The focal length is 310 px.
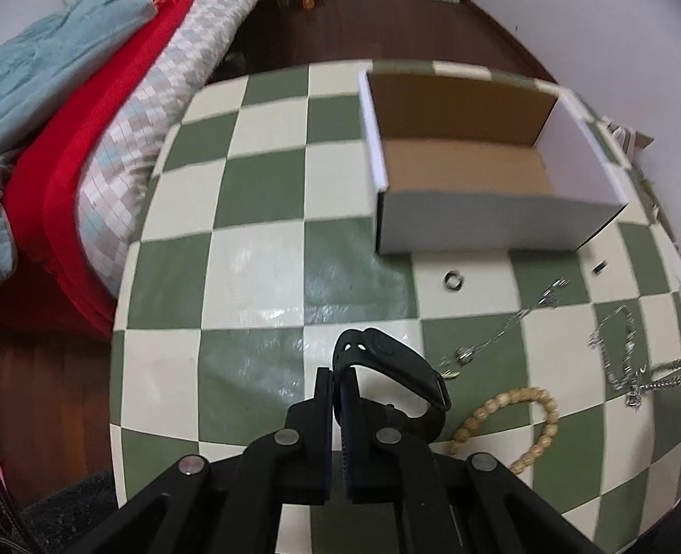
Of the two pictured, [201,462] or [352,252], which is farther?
[352,252]

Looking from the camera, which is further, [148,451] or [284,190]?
[284,190]

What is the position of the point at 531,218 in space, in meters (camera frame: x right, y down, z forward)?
(0.123, -0.039, 0.168)

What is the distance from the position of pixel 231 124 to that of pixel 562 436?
409mm

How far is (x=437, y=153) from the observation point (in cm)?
24.5

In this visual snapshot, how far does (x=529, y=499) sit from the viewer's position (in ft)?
0.143

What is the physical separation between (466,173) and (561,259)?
10.8 centimetres

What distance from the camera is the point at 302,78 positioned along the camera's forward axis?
1.005 ft

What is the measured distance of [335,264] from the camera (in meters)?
0.214

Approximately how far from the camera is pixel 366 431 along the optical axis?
76mm

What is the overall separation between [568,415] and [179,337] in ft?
0.965

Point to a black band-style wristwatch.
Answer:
(395,366)

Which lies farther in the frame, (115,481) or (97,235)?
(97,235)

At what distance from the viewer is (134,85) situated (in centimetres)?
32.0

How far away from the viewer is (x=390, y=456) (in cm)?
6.6

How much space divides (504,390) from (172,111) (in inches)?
19.72

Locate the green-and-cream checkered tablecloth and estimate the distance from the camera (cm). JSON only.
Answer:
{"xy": [255, 275], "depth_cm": 21.5}

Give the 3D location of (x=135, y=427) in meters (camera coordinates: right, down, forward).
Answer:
(-0.158, 0.113, 0.176)

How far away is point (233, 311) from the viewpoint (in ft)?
0.677
